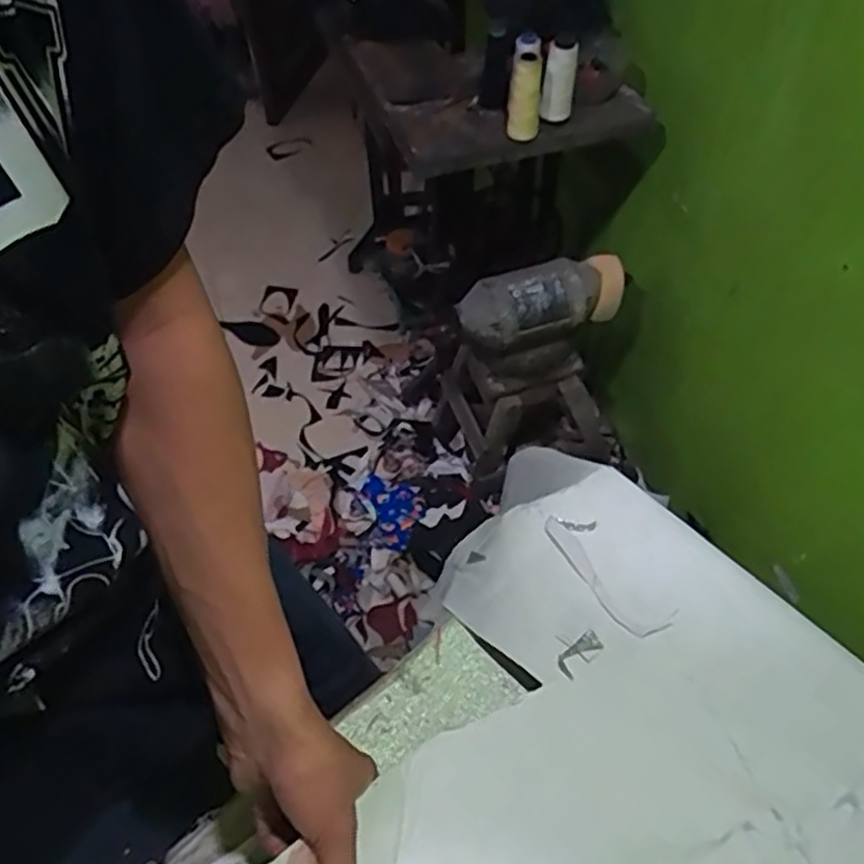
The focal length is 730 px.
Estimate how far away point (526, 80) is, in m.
1.004
